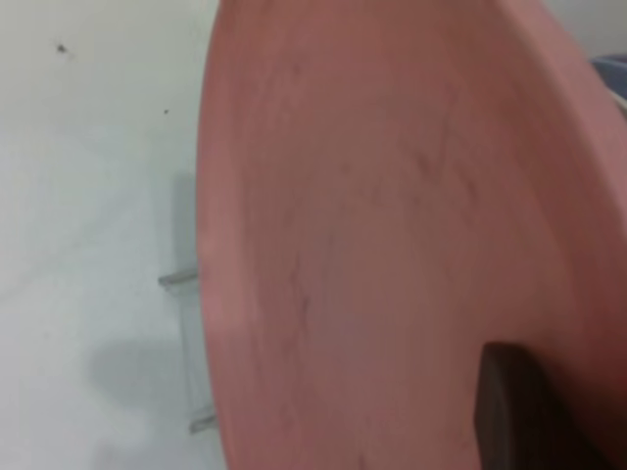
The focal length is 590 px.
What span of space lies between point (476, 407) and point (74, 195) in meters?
0.278

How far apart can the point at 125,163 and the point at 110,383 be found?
127 mm

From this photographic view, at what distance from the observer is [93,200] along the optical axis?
0.344 meters

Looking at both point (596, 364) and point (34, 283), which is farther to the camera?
point (34, 283)

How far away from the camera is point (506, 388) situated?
10.4 centimetres

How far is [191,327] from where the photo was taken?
352 millimetres

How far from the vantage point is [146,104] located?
36.3 cm

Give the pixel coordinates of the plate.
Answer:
(372, 215)

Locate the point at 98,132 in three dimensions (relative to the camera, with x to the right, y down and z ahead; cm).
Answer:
(-12.2, -6.3, 35.0)

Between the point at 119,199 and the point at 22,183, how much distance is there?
51 millimetres

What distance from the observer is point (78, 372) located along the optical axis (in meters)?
0.328

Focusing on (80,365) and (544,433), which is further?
(80,365)

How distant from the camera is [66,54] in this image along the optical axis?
0.351m

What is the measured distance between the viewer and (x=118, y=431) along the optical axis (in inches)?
13.00

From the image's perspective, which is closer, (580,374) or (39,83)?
(580,374)

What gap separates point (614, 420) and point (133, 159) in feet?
1.023

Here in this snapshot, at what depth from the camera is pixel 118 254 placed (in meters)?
0.344

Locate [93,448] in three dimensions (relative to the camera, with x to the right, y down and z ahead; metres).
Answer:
(-0.116, 0.113, 0.325)
